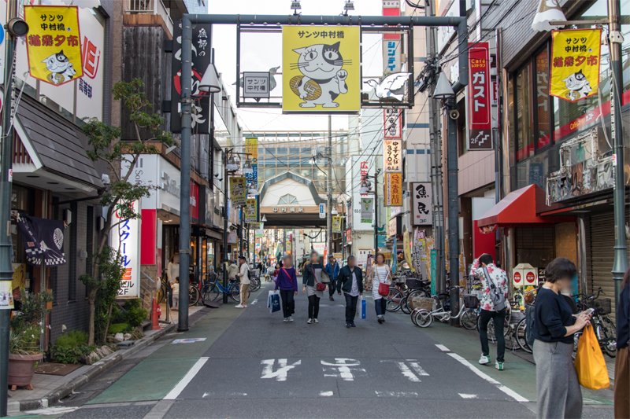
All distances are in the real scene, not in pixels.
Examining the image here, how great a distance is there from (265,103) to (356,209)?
139ft

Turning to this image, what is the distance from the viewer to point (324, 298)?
2925 centimetres

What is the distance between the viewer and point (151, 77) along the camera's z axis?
1884cm

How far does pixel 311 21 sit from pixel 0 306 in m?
9.91

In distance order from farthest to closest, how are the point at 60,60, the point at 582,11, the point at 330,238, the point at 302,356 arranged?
the point at 330,238
the point at 582,11
the point at 302,356
the point at 60,60

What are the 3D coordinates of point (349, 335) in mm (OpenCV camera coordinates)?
(797, 2933, 14258)

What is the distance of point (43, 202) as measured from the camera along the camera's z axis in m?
11.4

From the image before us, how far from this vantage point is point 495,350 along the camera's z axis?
12.4 metres

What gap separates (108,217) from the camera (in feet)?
38.9

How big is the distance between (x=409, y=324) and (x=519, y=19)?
907 cm

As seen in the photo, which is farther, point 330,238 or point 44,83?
point 330,238

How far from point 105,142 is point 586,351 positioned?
30.5 ft

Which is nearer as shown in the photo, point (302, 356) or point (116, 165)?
point (302, 356)

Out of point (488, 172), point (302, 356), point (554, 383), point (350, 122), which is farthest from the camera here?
point (350, 122)

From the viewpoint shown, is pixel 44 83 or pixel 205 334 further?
pixel 205 334

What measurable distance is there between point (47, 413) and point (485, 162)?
17250 mm

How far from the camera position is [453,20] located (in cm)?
1529

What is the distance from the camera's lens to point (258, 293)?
3409 cm

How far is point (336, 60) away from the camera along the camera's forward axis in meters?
14.4

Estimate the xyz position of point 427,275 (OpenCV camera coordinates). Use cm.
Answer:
(485, 286, 2647)

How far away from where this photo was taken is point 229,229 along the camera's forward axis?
4562 cm

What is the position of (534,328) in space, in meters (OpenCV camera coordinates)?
(2.05, 1.11, 5.73)

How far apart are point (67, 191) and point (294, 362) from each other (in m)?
5.48
